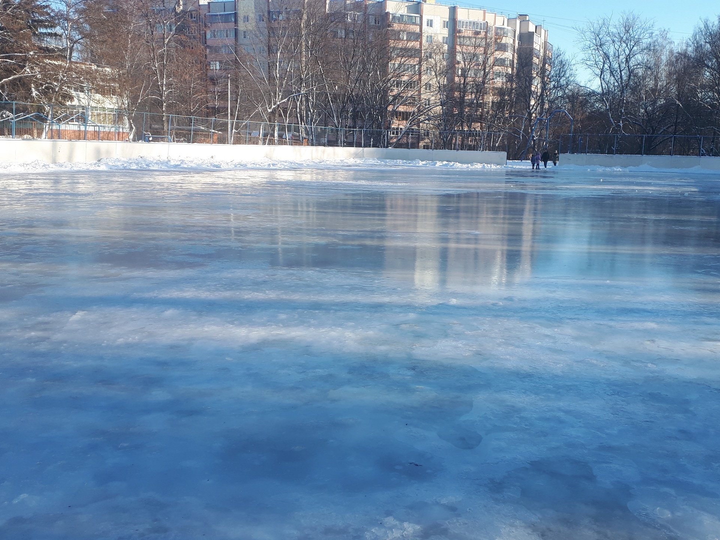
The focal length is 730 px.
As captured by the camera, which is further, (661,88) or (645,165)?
(661,88)

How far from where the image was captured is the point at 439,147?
61.9 m

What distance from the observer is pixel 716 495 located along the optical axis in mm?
2271

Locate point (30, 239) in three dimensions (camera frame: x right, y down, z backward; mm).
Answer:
(-3573, -336, -8144)

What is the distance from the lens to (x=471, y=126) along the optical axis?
230 feet

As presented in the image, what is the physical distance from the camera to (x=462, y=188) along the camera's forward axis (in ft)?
67.6

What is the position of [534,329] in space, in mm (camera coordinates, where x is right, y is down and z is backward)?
(1062, 362, -4357)

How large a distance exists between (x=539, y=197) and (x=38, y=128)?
2069 centimetres

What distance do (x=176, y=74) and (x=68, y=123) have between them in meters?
23.6

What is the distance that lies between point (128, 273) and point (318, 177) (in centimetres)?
1847

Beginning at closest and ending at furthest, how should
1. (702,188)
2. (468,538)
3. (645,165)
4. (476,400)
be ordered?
1. (468,538)
2. (476,400)
3. (702,188)
4. (645,165)

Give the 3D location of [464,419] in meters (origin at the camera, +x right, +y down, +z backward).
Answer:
(0.42, 0.61, -2.91)

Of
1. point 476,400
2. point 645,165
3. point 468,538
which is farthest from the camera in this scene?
point 645,165

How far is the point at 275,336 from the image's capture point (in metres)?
4.18

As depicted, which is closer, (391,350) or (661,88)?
(391,350)

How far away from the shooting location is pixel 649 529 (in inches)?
81.8

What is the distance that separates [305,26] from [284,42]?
2.19 meters

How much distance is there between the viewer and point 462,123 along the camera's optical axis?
6826 cm

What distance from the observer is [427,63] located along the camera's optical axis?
7427cm

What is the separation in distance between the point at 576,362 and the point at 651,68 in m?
64.2

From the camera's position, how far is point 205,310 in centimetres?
486

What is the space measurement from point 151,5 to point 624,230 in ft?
150

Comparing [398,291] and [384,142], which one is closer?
[398,291]
